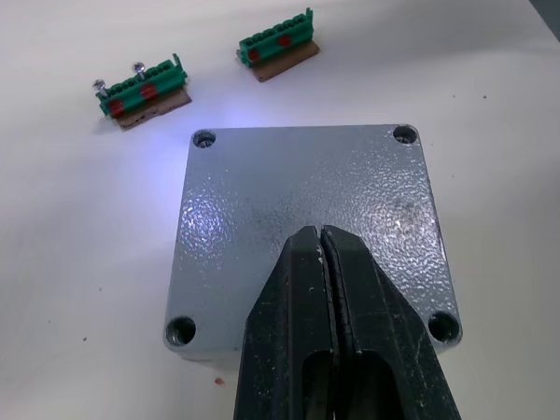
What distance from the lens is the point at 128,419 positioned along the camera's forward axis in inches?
4.66

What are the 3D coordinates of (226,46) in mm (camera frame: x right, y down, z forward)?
(-31, -95, 212)

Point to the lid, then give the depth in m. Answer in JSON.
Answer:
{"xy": [307, 188], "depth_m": 0.108}

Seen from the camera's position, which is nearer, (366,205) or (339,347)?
(339,347)

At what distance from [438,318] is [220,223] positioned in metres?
0.06

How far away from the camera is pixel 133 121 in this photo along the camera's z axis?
0.19 metres

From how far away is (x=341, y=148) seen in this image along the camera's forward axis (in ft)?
0.37

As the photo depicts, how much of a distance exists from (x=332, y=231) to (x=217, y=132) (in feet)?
0.17

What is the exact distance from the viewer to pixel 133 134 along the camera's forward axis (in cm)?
18.4

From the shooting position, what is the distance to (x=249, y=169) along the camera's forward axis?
11.3 cm

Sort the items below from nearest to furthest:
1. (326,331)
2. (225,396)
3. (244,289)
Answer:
1. (326,331)
2. (244,289)
3. (225,396)

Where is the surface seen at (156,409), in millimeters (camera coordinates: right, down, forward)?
(-41, 65, 120)

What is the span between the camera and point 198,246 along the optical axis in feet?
0.33

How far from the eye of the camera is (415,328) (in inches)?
2.43

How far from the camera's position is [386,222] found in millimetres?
102

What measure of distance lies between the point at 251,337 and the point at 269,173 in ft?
0.20

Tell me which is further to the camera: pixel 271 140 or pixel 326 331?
pixel 271 140
